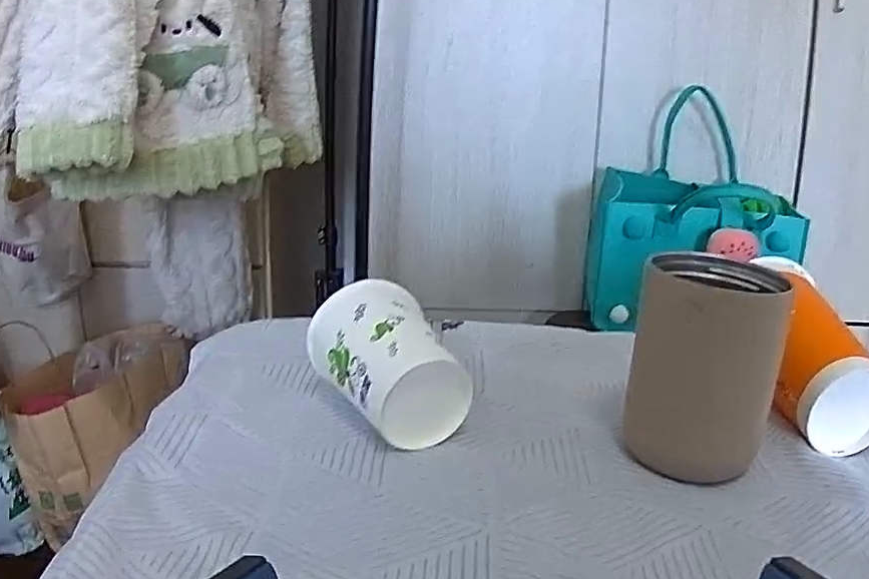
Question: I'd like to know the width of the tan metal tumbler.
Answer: Somewhere near 0.070 m.

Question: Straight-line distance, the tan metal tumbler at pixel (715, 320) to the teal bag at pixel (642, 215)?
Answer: They're about 0.637 m apart.

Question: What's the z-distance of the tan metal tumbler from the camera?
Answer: The depth is 0.326 m.

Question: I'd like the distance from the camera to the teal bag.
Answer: About 0.927 m from the camera.

